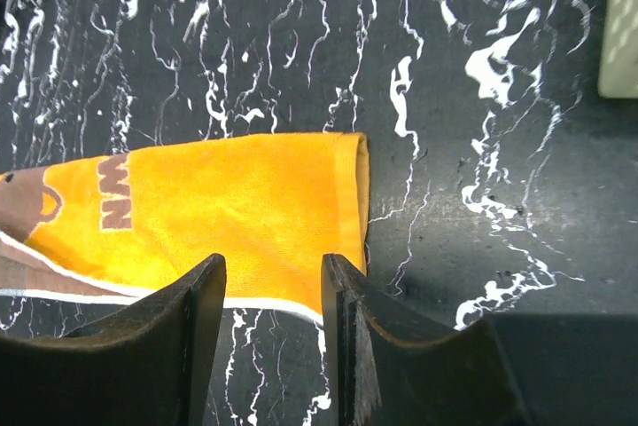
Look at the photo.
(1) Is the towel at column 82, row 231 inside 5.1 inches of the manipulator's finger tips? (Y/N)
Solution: N.
